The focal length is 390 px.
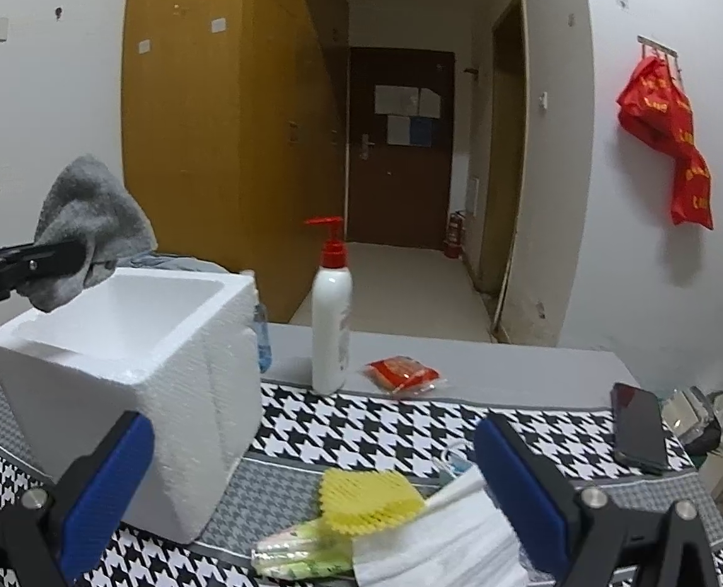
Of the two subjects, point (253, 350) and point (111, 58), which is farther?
point (111, 58)

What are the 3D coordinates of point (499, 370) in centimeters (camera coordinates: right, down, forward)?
(19.3, 10.3, 50.4)

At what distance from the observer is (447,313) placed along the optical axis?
8.275 ft

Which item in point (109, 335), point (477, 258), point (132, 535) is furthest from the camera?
point (477, 258)

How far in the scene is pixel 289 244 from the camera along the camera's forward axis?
212.1 cm

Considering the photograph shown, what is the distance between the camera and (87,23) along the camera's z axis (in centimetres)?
94.6

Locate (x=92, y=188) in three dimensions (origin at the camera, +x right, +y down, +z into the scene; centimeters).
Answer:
(-15.4, -6.4, 18.0)

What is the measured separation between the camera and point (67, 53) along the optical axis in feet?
2.980

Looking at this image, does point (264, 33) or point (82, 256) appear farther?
point (264, 33)

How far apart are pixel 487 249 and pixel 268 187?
176.6cm

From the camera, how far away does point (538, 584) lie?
8.30 inches

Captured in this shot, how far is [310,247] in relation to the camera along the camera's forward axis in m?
2.620

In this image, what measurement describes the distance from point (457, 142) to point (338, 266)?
3.600 meters

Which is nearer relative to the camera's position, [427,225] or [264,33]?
[264,33]

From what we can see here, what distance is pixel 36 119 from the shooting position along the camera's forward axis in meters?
0.866

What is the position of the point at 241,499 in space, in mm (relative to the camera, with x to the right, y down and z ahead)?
(-98, 176, 285)

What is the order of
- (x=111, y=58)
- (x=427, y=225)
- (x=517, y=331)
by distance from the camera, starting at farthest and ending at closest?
(x=427, y=225) → (x=517, y=331) → (x=111, y=58)

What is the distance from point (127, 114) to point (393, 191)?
2832 mm

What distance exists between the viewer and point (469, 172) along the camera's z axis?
3509 millimetres

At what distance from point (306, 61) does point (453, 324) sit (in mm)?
1864

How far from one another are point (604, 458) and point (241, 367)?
39.4 cm

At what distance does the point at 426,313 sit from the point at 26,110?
241.3 centimetres

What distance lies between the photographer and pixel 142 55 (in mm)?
1203
